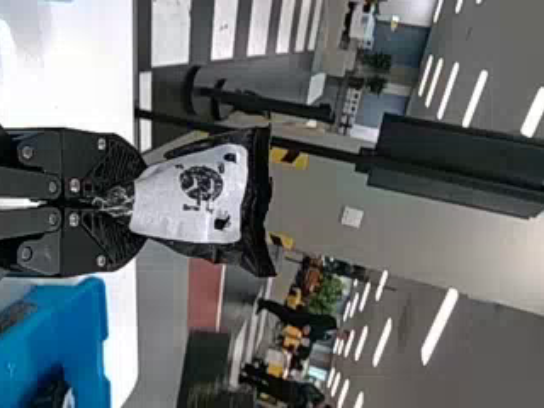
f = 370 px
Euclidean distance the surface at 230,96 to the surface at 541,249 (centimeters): 212.1
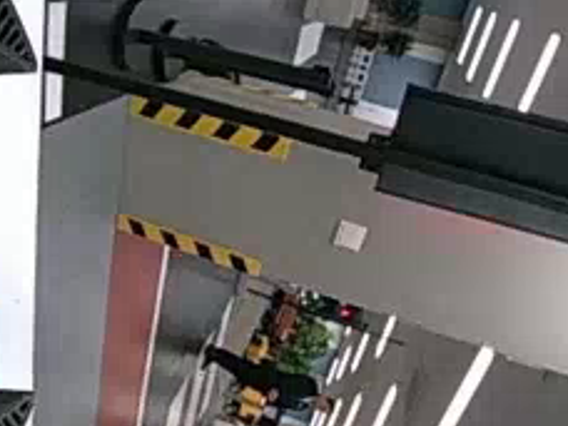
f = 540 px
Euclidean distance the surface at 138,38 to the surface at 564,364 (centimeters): 239.6
